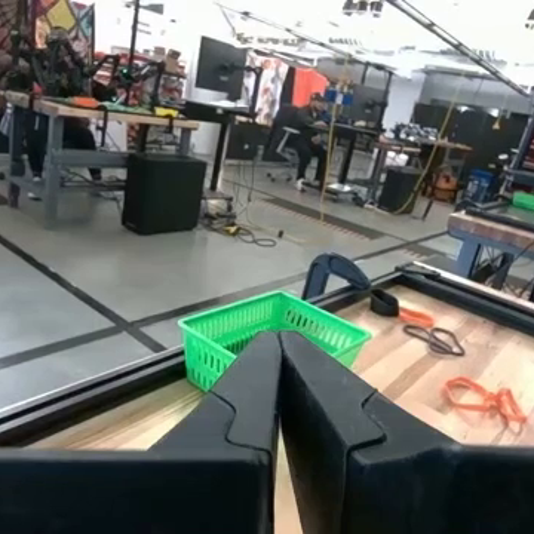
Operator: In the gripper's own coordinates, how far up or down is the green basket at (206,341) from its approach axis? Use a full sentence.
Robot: The up/down move of the end effector in its own frame that lines it up with the green basket at (206,341) is 12.9cm down.
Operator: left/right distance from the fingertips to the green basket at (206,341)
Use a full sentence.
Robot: The left/right gap between the gripper fingers and the green basket measures 3.5cm left.
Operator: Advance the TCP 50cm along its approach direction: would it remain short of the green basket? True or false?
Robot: False
